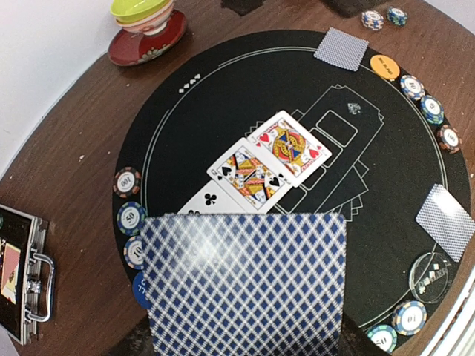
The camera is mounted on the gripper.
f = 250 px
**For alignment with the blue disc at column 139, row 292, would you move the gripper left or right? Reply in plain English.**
Left!

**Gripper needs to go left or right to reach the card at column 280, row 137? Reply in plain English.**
Right!

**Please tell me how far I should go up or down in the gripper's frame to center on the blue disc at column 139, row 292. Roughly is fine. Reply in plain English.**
Move the gripper 5 in down.

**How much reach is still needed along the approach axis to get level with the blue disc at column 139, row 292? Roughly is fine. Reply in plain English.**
About 5 in, forward only.

